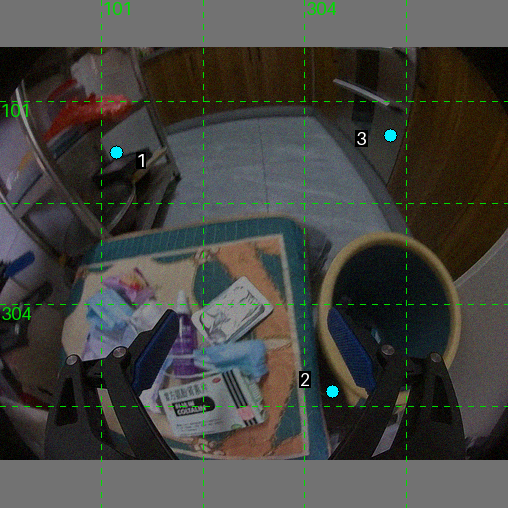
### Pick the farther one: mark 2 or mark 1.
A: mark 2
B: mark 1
B: mark 1

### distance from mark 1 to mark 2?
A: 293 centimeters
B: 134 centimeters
B: 134 centimeters

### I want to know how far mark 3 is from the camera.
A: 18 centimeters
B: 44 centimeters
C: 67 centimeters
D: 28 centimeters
B: 44 centimeters

